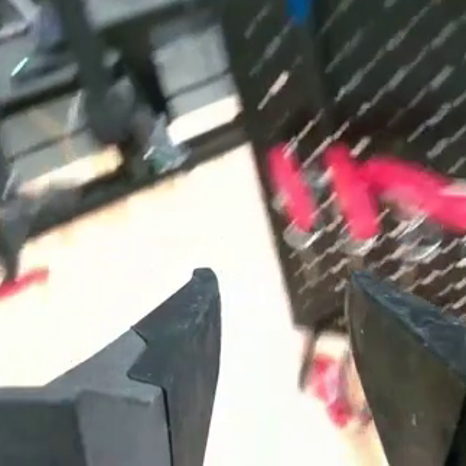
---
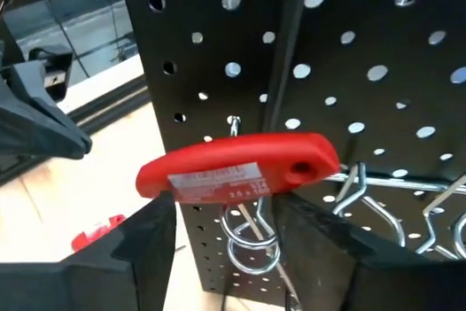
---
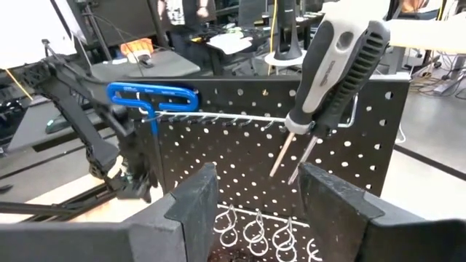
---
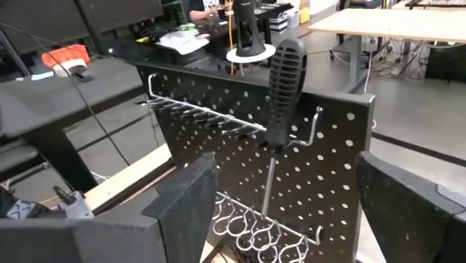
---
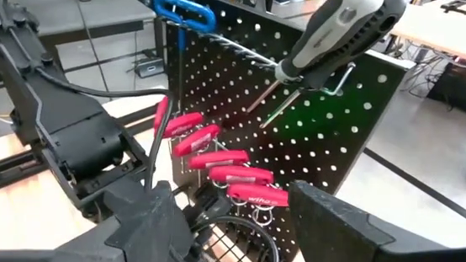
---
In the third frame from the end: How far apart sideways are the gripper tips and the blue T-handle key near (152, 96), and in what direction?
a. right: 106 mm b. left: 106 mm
b
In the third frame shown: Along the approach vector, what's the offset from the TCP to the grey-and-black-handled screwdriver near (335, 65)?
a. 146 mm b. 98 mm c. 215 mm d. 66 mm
d
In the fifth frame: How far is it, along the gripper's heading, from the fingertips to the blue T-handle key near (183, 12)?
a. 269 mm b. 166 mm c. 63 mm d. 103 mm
a
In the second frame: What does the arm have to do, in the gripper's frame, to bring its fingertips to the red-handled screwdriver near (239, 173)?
right: 2 mm / up: 17 mm / back: 11 mm
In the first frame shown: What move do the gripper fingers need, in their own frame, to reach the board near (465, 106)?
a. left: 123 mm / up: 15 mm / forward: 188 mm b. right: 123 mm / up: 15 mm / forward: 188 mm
b
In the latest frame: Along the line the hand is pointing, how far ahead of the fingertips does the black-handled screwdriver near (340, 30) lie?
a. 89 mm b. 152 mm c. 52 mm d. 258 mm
a
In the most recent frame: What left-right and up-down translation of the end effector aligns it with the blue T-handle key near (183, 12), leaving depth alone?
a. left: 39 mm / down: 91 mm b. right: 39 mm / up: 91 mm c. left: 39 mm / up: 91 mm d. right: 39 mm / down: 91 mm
c
